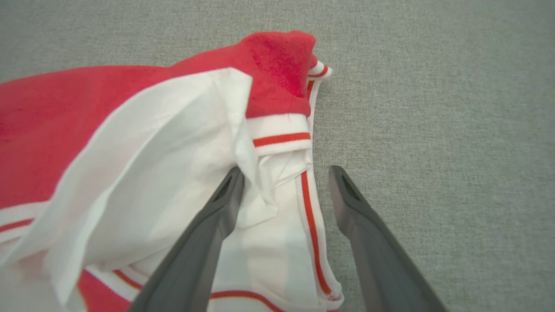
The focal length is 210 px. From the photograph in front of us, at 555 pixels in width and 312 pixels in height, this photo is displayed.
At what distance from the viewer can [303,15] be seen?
0.542 ft

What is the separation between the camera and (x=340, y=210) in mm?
86

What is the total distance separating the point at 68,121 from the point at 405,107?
0.214 meters

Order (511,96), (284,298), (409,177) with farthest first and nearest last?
(511,96) → (409,177) → (284,298)

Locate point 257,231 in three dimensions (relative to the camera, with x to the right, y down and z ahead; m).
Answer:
(-0.009, 0.037, 0.103)

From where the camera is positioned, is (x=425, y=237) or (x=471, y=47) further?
(x=471, y=47)

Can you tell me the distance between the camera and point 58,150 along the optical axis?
0.123 m

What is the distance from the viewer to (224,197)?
0.083m

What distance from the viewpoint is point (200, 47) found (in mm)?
152

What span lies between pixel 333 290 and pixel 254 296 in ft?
0.128

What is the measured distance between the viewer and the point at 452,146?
0.130 meters

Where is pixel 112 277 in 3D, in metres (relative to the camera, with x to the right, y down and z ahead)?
(-0.081, 0.060, 0.102)

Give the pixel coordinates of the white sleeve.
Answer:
(165,173)

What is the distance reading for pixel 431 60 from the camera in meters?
0.152

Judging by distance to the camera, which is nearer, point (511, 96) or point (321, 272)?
point (321, 272)

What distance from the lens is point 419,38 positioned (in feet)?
0.523

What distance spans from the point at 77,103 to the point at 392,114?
0.202 m

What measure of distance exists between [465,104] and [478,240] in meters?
0.087
